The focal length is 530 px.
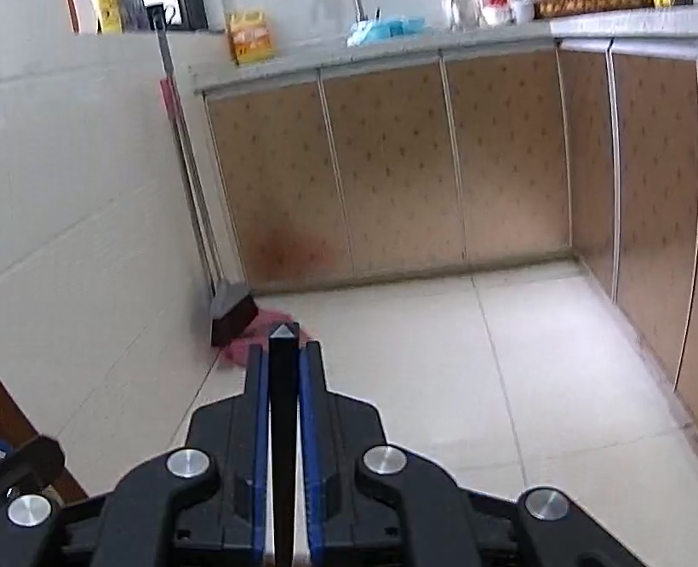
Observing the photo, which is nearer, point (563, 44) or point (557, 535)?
point (557, 535)

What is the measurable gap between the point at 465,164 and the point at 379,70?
1.311ft

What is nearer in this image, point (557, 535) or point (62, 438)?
point (557, 535)

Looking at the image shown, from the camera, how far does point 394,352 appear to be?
4.733ft

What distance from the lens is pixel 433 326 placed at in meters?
1.52

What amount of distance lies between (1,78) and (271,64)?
960 millimetres

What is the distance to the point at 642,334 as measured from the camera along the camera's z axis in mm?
1156

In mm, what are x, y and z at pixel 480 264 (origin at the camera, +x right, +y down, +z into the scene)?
(449, -59, 1754)

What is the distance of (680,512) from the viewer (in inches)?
29.42

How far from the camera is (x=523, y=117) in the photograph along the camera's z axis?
1.52m

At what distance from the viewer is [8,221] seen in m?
0.71

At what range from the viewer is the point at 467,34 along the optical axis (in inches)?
56.01

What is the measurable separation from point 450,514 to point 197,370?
1365 millimetres

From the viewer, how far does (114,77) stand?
3.397 ft

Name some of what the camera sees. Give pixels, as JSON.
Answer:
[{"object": "black chopstick", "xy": [283, 492]}]

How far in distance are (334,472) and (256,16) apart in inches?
84.17

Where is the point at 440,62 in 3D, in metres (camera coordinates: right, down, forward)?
(0.290, -0.658, 1.473)

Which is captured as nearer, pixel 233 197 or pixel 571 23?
pixel 571 23
